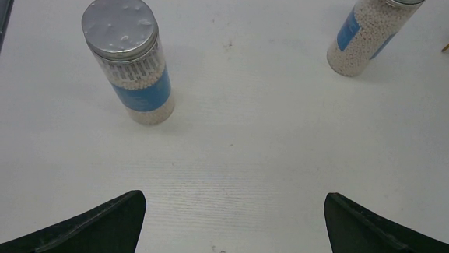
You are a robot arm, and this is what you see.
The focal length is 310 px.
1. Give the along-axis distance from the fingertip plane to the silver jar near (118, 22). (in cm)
15.5 centimeters
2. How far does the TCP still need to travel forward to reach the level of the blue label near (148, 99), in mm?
165 millimeters
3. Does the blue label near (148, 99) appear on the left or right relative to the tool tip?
left
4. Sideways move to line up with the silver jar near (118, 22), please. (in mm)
left 96 millimeters
